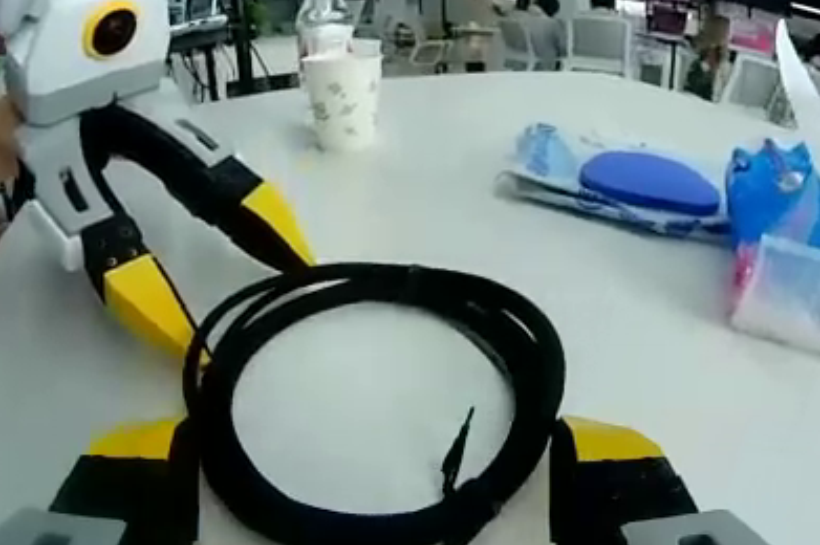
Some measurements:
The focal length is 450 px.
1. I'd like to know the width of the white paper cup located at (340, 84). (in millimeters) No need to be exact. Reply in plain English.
The breadth of the white paper cup located at (340, 84) is about 57 mm.
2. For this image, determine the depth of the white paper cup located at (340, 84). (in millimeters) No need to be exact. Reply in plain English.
From the viewpoint of this photo, the white paper cup located at (340, 84) is 366 mm away.
